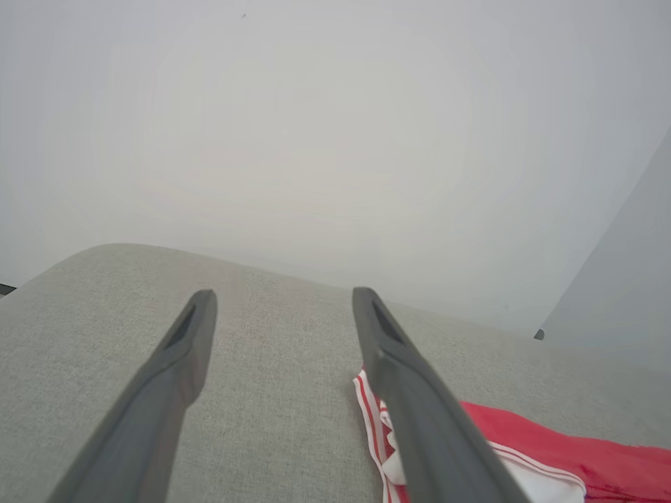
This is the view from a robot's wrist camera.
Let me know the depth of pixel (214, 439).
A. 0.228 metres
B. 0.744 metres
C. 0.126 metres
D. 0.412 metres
A. 0.228 metres
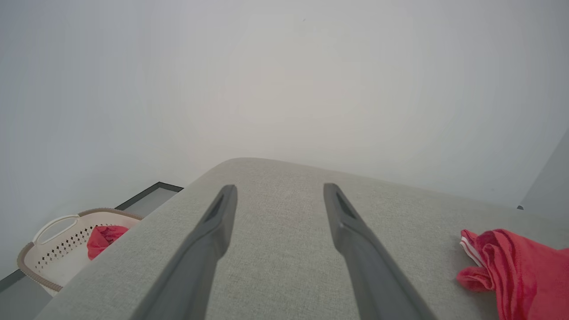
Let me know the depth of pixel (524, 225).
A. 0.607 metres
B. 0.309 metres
B. 0.309 metres
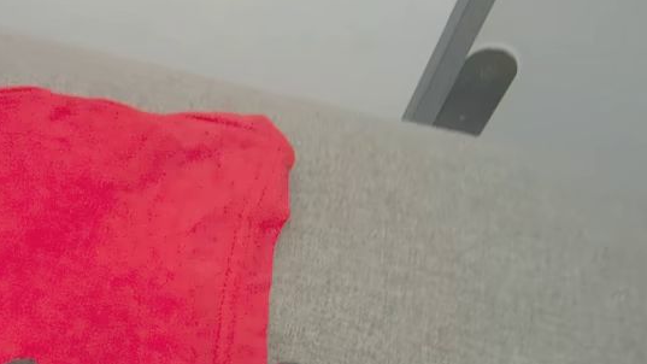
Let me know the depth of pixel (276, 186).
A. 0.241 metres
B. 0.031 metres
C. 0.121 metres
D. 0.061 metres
A. 0.241 metres
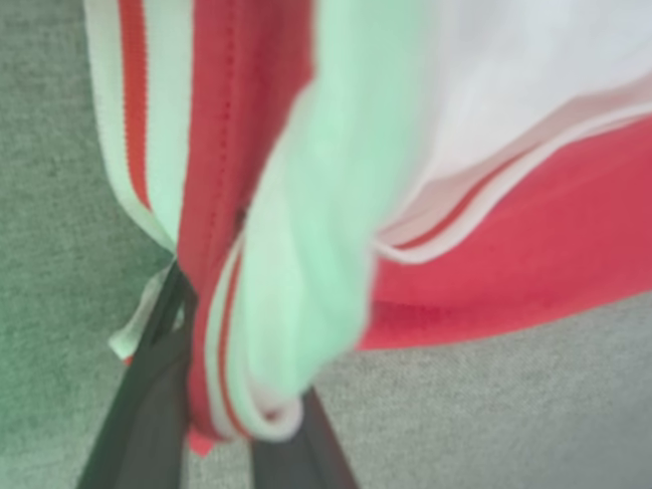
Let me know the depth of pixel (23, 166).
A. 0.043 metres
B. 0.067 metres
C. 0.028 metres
B. 0.067 metres
